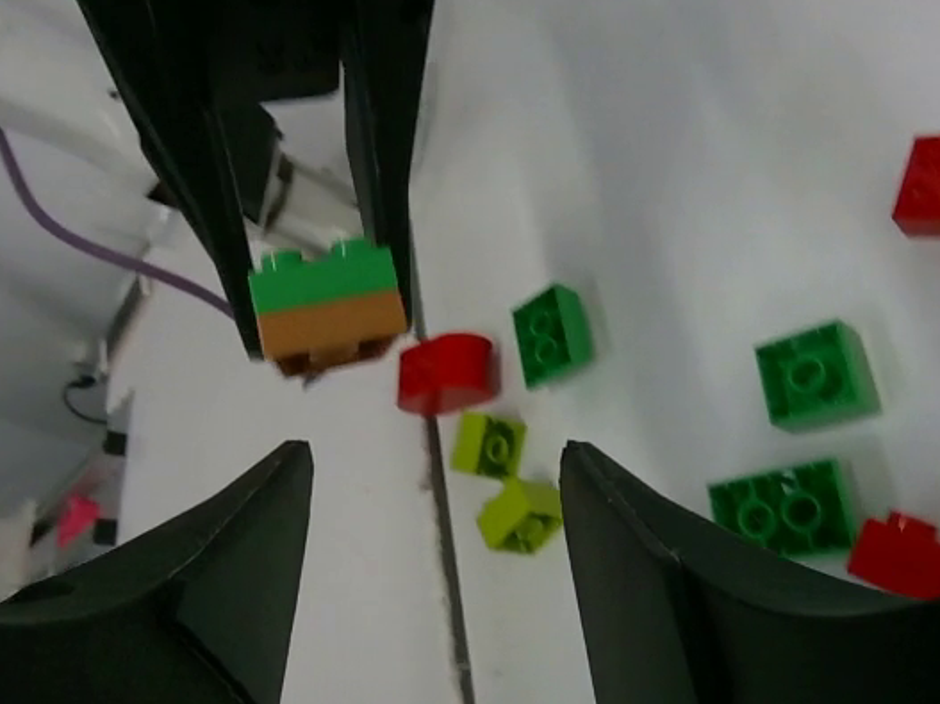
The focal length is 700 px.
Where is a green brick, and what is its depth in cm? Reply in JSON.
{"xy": [817, 382], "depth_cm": 24.8}
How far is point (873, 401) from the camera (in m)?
0.243
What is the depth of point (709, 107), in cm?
34.0
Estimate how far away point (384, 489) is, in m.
0.440
